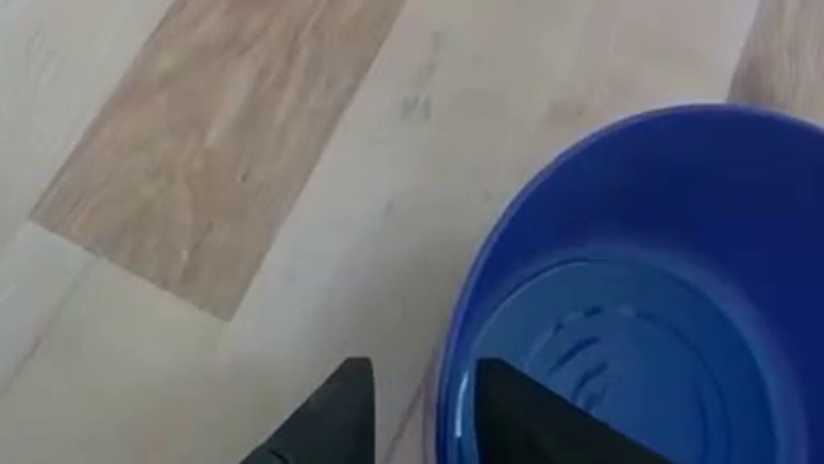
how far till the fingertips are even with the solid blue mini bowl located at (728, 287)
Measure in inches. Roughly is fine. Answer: 2in.
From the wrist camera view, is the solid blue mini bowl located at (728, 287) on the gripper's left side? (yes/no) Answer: No.
